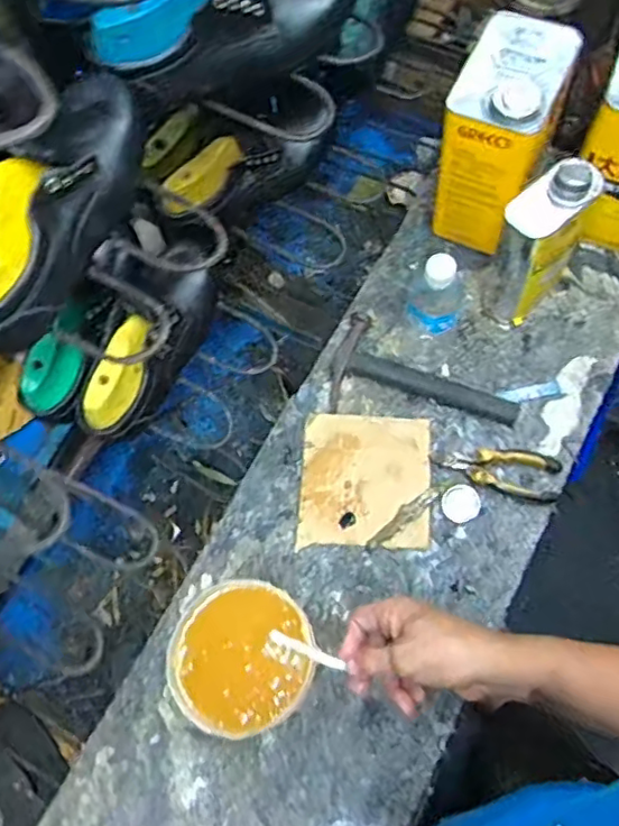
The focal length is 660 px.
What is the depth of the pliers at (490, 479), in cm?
78.3
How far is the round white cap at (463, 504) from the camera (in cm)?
78.0
